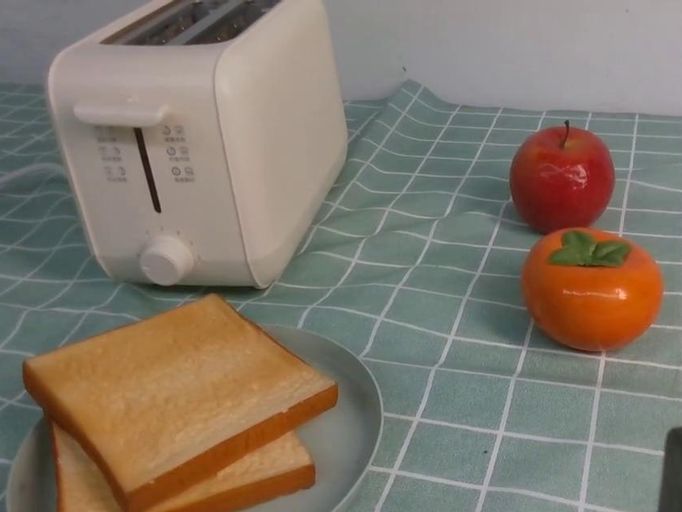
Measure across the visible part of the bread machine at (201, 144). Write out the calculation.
Actual size ≈ 22.1 cm
Endpoints: (59, 144), (347, 144)
Apparent size = 347 - 59 = 288 px
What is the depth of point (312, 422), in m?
0.40
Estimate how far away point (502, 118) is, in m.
0.71
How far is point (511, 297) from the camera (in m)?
0.50
